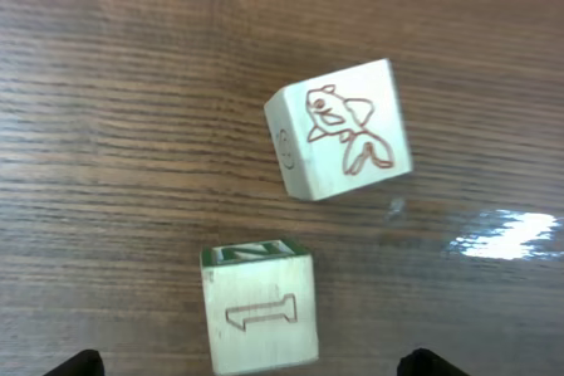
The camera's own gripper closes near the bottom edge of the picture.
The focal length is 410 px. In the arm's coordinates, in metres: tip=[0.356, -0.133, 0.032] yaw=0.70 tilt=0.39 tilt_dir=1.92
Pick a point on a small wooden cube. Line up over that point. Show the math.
Small wooden cube: pixel (256, 274)
Going straight down, the gripper lands at: (248, 348)
Offset right in the picture ≈ 0.001 m
Offset up in the picture ≈ 0.020 m
Picture right, in the arm's axes = (cos(yaw), sin(yaw)) = (cos(0.70), sin(0.70)) = (0.765, 0.644)
Picture up, in the arm's axes = (-sin(yaw), cos(yaw)) = (-0.644, 0.765)
Move = offset right · picture right + offset up · picture up = 0.001 · (0.765, 0.644) + 0.020 · (-0.644, 0.765) = (-0.012, 0.016) m
Goal = tip + move = (0.356, -0.133) + (-0.012, 0.016) = (0.344, -0.117) m
Length of the move = √((-0.012)² + 0.016²) = 0.02000 m
Lined up to begin with (within 0.02 m)? 0.02000 ≥ 0.02, so no
